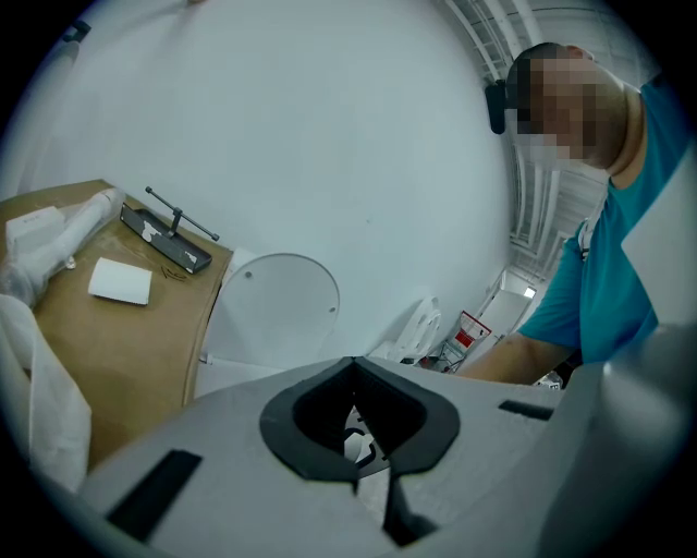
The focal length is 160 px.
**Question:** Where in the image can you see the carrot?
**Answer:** I don't see a carrot.

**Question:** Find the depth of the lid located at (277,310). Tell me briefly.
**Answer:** Roughly 43.1 centimetres from the viewpoint.

